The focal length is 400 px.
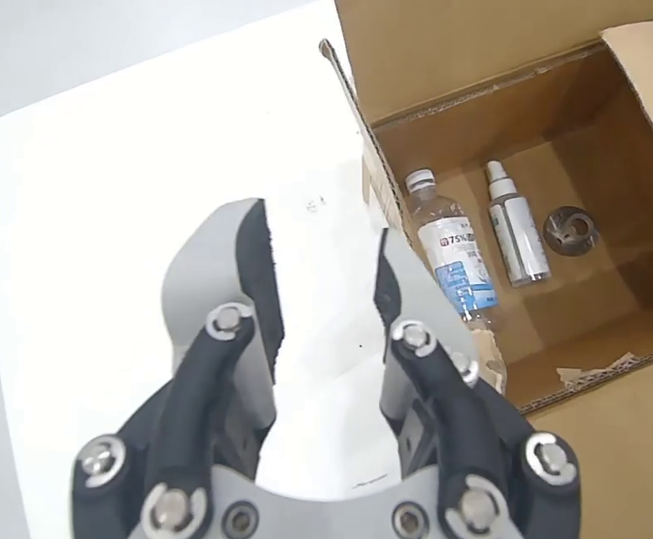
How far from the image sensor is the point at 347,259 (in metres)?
0.454

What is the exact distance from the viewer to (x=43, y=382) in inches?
17.63

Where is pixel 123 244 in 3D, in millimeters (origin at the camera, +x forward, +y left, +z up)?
(471, 241, 30)

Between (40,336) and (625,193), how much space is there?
69.3cm

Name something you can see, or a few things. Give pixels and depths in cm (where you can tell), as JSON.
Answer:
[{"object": "white tabletop", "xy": [102, 170], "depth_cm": 49.0}, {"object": "clear labelled plastic bottle", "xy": [454, 253]}]

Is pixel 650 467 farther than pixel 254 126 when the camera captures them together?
No

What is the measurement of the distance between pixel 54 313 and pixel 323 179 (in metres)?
0.352

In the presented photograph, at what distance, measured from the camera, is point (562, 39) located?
0.973 ft

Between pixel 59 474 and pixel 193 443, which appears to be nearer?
pixel 193 443

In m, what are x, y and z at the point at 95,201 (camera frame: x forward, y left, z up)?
(0.483, 0.284, 0.083)

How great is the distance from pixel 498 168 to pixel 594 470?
308mm

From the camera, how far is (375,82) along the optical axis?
0.288m

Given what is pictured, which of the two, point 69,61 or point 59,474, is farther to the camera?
point 69,61

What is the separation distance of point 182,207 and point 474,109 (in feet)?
1.111

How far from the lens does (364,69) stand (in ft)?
0.917

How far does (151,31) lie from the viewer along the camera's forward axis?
1.236 meters

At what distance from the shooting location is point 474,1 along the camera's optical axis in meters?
0.262

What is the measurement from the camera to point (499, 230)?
1.414ft
